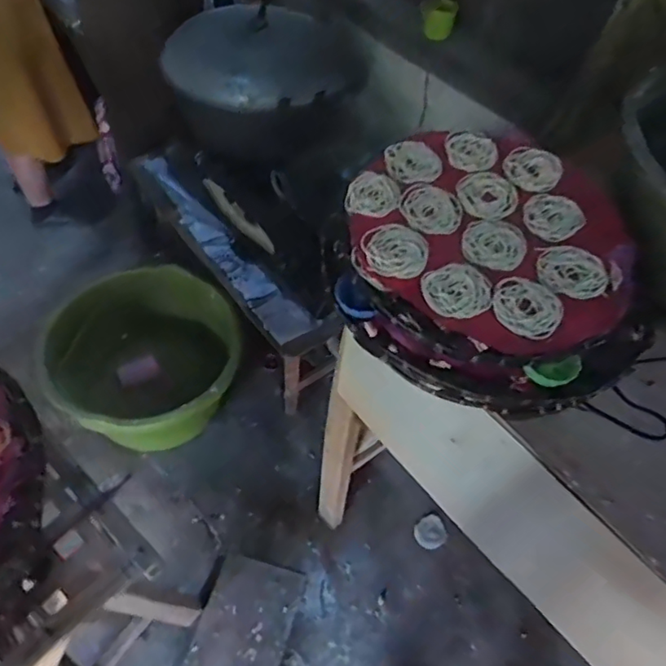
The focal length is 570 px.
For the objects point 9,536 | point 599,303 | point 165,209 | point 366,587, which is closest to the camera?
point 9,536

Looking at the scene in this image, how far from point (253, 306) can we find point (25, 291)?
41.68 inches

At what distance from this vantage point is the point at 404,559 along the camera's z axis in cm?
143.1

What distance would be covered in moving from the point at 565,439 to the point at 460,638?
0.92 meters

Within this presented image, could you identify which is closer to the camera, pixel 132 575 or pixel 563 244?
pixel 132 575

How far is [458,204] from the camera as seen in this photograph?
2.337ft

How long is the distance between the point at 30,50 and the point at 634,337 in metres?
1.66

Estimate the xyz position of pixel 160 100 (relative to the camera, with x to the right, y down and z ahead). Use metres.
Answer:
(-0.473, -0.637, 1.577)

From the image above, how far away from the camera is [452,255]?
2.149ft

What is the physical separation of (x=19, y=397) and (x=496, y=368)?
466mm

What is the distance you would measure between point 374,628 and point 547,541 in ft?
2.61

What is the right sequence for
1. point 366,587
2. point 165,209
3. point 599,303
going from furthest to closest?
1. point 165,209
2. point 366,587
3. point 599,303

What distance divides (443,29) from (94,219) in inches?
51.40

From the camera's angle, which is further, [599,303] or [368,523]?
[368,523]

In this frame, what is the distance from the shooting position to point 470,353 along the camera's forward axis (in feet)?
1.95

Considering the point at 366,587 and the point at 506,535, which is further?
the point at 366,587

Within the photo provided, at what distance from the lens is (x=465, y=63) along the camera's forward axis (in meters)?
1.28

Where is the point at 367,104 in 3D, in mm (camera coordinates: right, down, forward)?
(88, -584, 1468)

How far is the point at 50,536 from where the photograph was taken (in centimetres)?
57.9

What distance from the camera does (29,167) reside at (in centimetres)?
186.0

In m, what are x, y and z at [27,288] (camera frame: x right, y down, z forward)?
(-1.039, -0.150, 1.957)

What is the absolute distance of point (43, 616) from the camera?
0.53 meters

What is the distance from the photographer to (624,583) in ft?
2.02
